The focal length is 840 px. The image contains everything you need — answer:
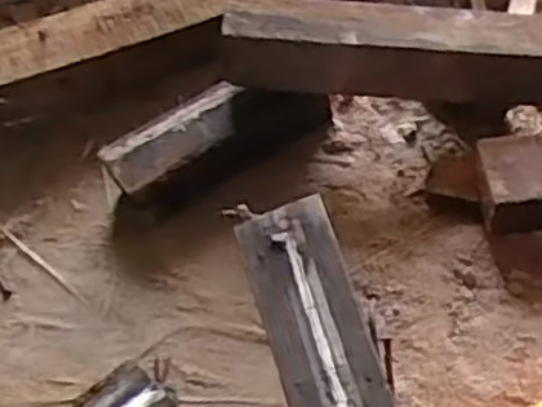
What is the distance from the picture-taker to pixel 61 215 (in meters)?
0.693

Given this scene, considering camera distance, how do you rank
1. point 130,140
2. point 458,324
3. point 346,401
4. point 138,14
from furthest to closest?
point 138,14, point 130,140, point 458,324, point 346,401

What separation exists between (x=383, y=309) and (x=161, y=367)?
0.501ft

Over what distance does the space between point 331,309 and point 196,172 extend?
9.47 inches

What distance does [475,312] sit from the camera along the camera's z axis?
0.570 metres

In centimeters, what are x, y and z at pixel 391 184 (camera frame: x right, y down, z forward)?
(9.5, -1.5, 65.2)

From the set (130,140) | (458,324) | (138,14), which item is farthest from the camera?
(138,14)

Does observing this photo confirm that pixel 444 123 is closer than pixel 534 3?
Yes

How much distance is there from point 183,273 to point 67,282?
0.294 ft

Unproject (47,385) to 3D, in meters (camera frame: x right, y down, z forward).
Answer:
(-0.148, 0.122, 0.603)

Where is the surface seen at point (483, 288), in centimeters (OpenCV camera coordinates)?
(14.9, 6.0, 57.9)

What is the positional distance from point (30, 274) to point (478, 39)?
37.6cm

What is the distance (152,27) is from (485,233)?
32.8 centimetres

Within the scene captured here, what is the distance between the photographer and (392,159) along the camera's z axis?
2.190 ft

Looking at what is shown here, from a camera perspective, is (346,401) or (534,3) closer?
(346,401)

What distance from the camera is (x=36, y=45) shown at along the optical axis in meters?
0.713

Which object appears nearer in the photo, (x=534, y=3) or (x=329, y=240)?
(x=329, y=240)

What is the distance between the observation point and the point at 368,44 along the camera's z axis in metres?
0.604

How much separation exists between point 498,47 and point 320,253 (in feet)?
0.819

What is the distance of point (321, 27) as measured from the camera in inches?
23.85

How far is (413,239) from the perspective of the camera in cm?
61.1

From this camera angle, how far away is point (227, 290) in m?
0.616

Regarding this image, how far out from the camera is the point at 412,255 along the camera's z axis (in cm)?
60.3
